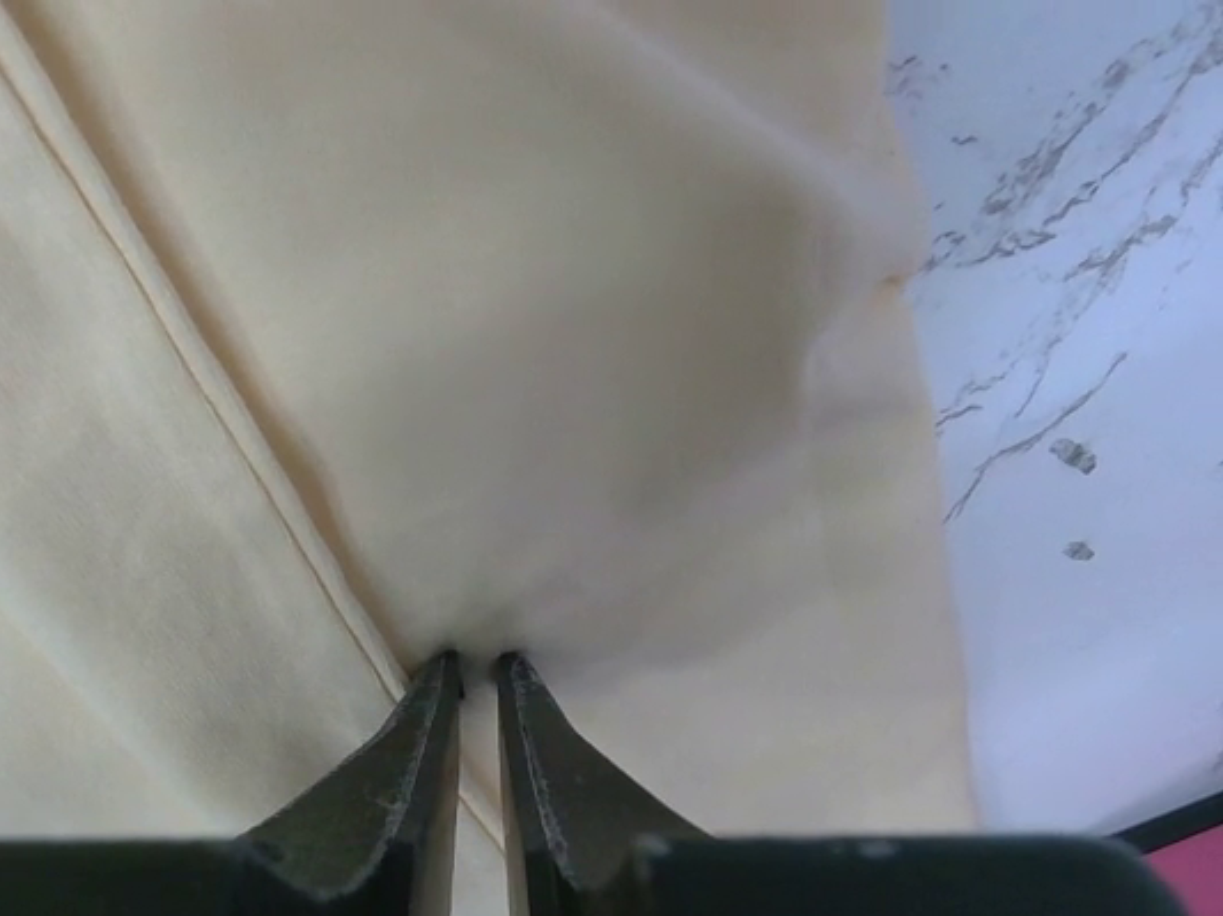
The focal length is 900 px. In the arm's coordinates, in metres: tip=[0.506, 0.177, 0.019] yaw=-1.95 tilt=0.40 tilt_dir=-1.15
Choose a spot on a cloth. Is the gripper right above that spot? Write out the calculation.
Cloth: pixel (515, 347)
Where the gripper would land: (468, 663)
Error right in the picture ≈ 0.008 m
Error up in the picture ≈ 0.055 m
Picture right, in the arm's axes = (cos(yaw), sin(yaw)) = (cos(-1.95), sin(-1.95)) = (-0.370, -0.929)
Picture up, in the arm's axes = (-sin(yaw), cos(yaw)) = (0.929, -0.370)
Move = error right * picture right + error up * picture up = 0.008 * (-0.370, -0.929) + 0.055 * (0.929, -0.370) = (0.048, -0.028) m
Goal = tip + move = (0.506, 0.177) + (0.048, -0.028) = (0.554, 0.149) m
Length of the move = sqrt(0.048^2 + (-0.028)^2) = 0.056 m
Lined up (within 0.02 m)? 0.056 >= 0.02, so no
